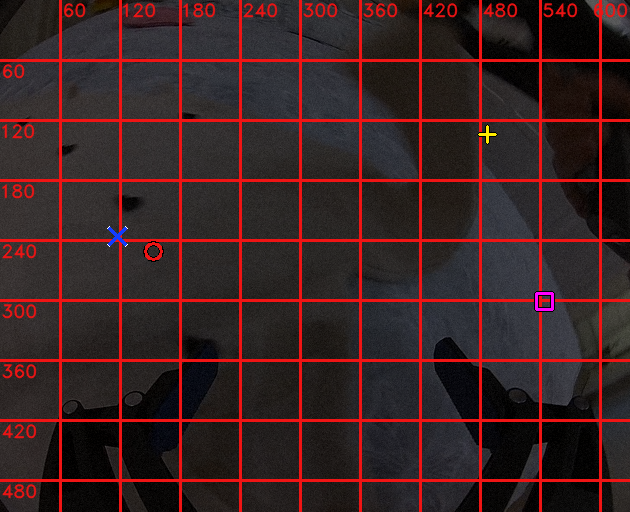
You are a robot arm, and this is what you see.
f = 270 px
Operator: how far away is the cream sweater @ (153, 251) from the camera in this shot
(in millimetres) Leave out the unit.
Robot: 144
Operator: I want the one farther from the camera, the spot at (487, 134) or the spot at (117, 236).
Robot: spot at (487, 134)
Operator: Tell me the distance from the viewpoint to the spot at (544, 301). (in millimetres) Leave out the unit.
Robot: 426
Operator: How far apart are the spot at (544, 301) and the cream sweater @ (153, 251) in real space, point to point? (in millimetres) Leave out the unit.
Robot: 684
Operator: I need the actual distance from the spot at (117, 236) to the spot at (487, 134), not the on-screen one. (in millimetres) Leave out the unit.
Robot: 2034
